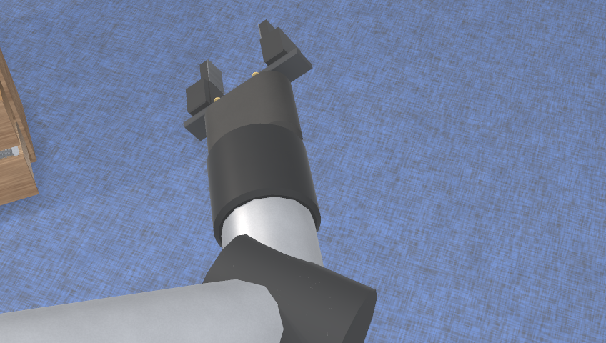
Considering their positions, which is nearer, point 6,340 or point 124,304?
point 6,340

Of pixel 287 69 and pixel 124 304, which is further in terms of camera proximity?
pixel 287 69

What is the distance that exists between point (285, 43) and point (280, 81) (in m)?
0.036

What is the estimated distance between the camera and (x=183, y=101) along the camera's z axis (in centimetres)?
217.3

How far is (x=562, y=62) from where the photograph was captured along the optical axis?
225.3cm

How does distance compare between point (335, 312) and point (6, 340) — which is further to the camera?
point (335, 312)

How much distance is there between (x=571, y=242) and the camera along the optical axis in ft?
6.295

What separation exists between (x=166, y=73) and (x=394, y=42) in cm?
60.4

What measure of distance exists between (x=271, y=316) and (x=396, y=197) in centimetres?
157.0

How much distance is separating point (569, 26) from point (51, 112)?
4.509ft

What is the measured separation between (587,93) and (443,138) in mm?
406

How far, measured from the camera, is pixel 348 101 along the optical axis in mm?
2173

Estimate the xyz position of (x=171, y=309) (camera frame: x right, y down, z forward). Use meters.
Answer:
(-0.062, 0.065, 0.408)

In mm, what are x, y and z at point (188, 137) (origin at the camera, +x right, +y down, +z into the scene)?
(-278, -82, 2102)

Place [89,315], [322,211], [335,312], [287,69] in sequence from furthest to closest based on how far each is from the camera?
[322,211], [287,69], [335,312], [89,315]

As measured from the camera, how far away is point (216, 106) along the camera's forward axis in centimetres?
60.4

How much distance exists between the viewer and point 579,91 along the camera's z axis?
2192mm

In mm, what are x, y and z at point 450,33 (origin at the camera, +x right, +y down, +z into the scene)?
(395, -370, 2319)

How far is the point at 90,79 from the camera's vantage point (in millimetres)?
2218

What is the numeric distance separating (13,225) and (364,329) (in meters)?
1.613

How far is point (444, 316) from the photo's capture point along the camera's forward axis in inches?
71.23

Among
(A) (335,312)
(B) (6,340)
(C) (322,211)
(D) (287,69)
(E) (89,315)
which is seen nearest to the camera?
(B) (6,340)

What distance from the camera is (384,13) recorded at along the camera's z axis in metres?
2.367
